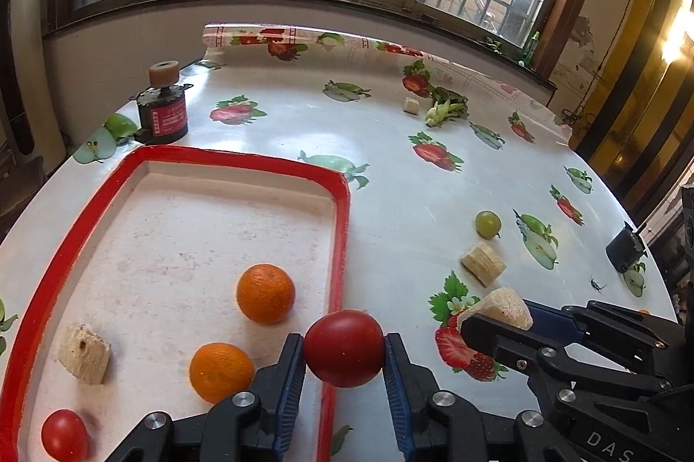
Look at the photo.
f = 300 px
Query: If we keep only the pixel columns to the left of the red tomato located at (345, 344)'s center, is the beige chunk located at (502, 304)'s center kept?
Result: No
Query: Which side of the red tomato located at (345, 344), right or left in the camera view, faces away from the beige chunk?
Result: Left
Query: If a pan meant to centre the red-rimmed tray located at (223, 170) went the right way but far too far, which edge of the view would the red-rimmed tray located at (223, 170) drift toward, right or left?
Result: Right
